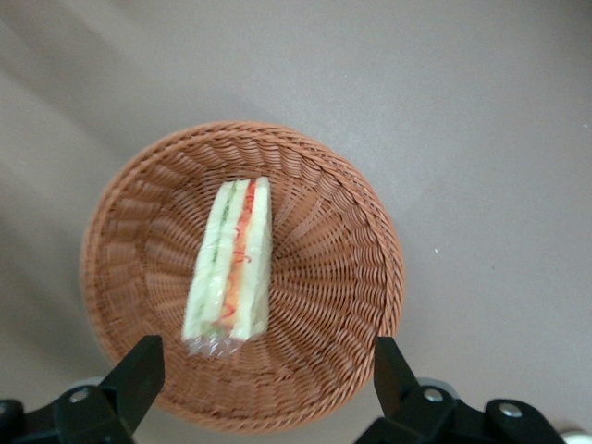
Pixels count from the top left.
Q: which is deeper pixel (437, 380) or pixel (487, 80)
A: pixel (437, 380)
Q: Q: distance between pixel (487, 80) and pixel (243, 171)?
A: about 246 millimeters
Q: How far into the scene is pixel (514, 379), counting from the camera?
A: about 385 millimeters
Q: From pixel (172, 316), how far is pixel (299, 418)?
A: about 162 millimeters
